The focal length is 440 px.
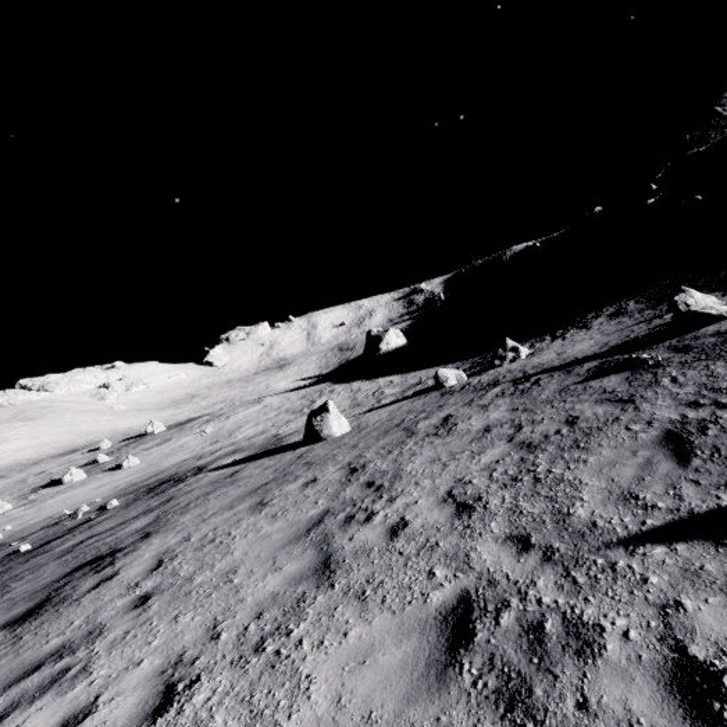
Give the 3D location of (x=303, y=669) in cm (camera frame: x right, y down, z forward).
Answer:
(-56, 300, 448)

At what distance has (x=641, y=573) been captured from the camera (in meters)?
4.01

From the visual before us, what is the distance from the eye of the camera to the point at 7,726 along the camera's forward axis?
205 inches

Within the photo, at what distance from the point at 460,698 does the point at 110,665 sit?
453 centimetres

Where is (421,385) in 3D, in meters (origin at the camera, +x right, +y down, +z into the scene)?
(3.53, 1.33, 25.92)

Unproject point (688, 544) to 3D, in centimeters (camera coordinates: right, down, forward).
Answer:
(313, 174, 411)

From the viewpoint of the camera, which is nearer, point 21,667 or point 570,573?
point 570,573

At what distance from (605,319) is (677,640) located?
70.2ft

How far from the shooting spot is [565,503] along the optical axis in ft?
18.3

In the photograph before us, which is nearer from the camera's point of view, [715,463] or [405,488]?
[715,463]

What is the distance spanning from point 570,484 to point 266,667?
4301 millimetres

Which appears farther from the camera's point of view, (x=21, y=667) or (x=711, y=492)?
(x=21, y=667)

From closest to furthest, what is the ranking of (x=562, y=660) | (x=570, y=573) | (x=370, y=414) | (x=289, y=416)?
(x=562, y=660) → (x=570, y=573) → (x=370, y=414) → (x=289, y=416)

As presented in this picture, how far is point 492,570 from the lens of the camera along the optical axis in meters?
4.88

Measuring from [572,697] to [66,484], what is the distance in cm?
3237

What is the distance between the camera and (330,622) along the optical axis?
5.03 metres

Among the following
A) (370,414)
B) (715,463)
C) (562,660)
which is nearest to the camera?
(562,660)

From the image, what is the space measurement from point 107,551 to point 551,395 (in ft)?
35.9

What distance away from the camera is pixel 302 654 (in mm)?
4690

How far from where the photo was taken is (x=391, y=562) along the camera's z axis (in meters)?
5.77

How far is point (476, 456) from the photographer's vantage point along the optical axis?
329 inches

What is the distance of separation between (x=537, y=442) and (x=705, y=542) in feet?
12.8

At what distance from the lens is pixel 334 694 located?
4.05 meters
